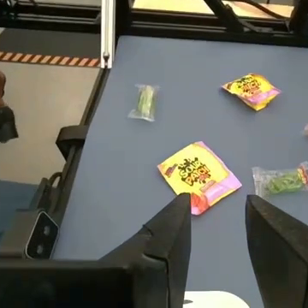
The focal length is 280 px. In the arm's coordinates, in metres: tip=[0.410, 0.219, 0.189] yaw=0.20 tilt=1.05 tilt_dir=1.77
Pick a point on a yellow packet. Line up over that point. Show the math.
Yellow packet: at (199, 174)
Spot straight below the gripper: (208, 306)
Error right in the image ≈ -0.006 m
Error up in the image ≈ 0.142 m
Image right, in the arm's axes = (cos(yaw), sin(yaw)) = (cos(0.20), sin(0.20)) = (0.980, 0.199)
Image up, in the arm's axes = (-sin(yaw), cos(yaw)) = (-0.199, 0.980)
Move = error right * image right + error up * image up = -0.006 * (0.980, 0.199) + 0.142 * (-0.199, 0.980) = (-0.034, 0.138) m
Goal = tip + move = (0.410, 0.219) + (-0.034, 0.138) = (0.376, 0.357) m
Length of the move = sqrt((-0.034)^2 + 0.138^2) = 0.142 m
Lined up before moving (within 0.02 m)? 0.142 >= 0.02, so no
